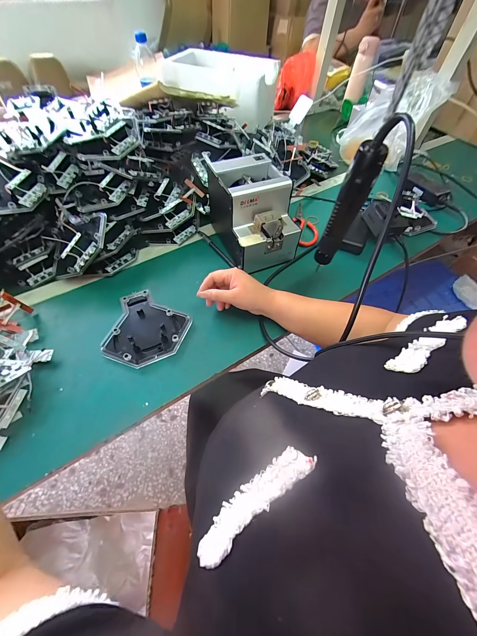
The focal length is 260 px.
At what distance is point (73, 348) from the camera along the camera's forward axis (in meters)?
0.435

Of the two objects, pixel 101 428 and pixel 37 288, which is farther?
pixel 37 288

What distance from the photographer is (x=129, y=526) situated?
633mm

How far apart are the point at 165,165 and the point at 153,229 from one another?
206 millimetres

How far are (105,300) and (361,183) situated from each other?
18.34 inches

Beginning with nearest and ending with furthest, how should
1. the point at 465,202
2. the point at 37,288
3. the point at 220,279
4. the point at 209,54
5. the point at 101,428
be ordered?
the point at 101,428, the point at 220,279, the point at 37,288, the point at 465,202, the point at 209,54

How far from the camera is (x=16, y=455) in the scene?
347mm

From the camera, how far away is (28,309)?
46.8cm

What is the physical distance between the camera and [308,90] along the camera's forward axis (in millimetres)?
1244

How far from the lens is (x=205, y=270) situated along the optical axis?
54.6 centimetres

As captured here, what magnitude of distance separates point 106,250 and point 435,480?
55.3cm

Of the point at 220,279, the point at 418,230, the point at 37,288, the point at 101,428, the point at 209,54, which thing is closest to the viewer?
the point at 101,428

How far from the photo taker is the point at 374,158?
31.8 cm

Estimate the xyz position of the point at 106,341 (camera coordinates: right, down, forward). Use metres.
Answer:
(-0.222, 0.040, 0.433)

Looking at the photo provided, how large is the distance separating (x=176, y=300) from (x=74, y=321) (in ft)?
0.607

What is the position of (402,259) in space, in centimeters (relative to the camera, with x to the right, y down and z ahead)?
(37.5, -13.5, 58.9)

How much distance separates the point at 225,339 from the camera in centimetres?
45.7

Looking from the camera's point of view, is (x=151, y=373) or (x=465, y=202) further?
(x=465, y=202)

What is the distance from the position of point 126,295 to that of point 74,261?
0.413 ft

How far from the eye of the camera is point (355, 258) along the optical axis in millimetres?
579

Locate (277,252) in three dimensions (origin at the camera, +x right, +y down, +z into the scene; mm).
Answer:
(81, -135, 527)

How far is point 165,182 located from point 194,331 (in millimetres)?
353

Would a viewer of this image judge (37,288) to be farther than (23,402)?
Yes
